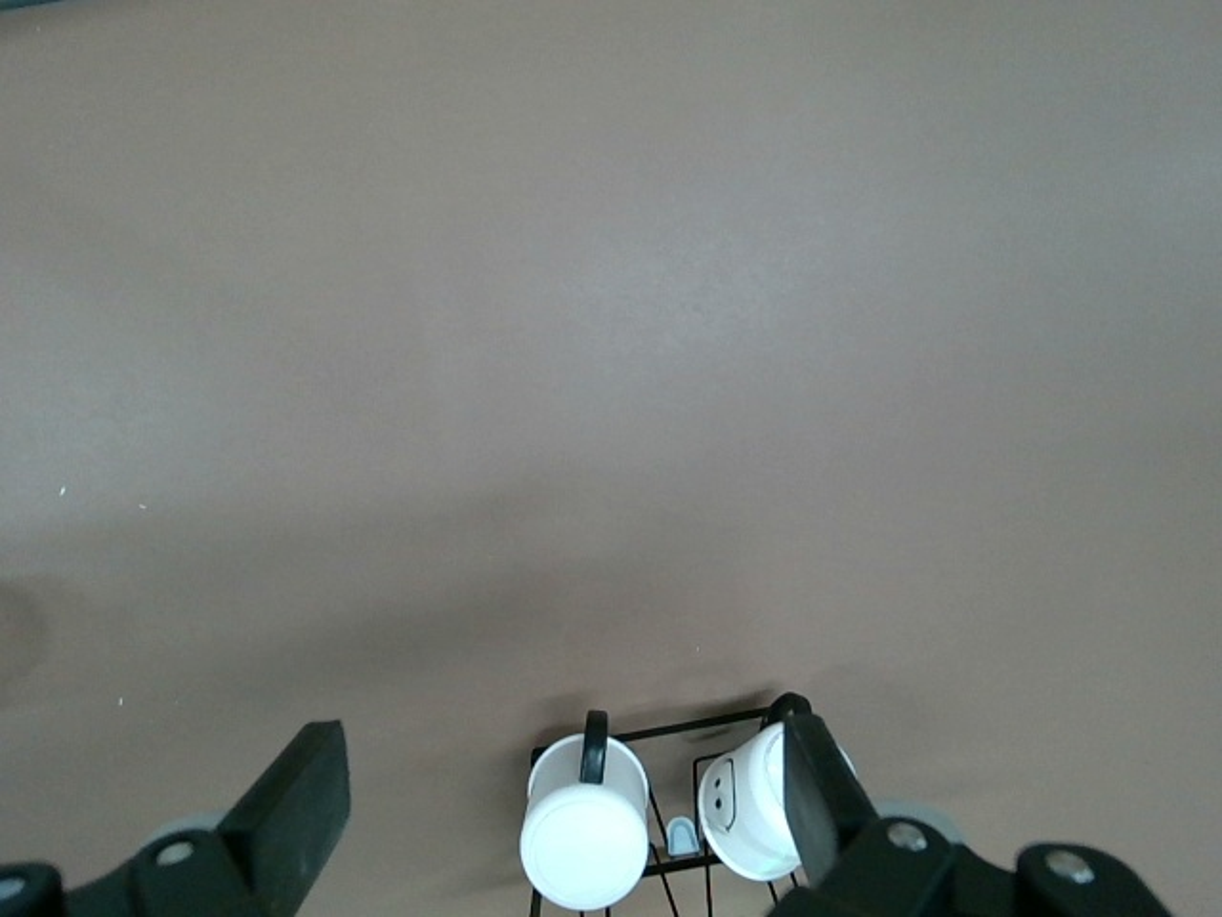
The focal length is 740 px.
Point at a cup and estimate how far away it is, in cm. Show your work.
Position in the image: (583, 845)
Endpoints: (527, 810), (644, 810)
Apparent span = 644 - 527 = 117 px
Actual span: about 7.9 cm
Depth = focal length * actual span / apparent span = 740 * 7.9 / 117 = 50.0 cm
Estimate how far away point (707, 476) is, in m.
0.609
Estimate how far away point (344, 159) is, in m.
0.573
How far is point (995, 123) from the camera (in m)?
0.583
